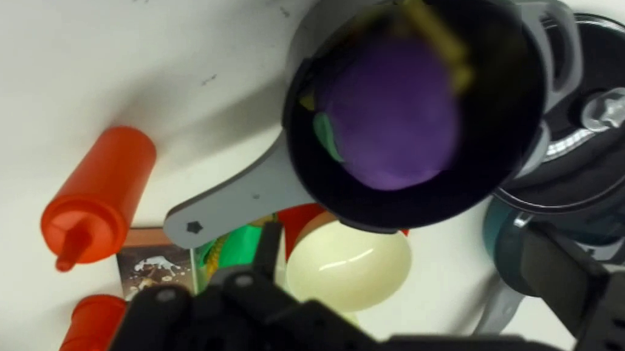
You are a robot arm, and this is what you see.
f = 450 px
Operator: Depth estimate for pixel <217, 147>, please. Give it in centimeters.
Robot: 27.8 centimeters.
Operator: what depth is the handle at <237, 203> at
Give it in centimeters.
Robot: 21.2 centimeters.
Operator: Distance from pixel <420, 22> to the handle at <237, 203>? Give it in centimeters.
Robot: 13.8 centimeters.
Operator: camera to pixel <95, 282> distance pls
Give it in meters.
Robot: 0.319 meters.
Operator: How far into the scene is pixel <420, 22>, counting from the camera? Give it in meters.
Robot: 0.243 meters.
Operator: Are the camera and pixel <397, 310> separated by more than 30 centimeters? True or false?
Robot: True.
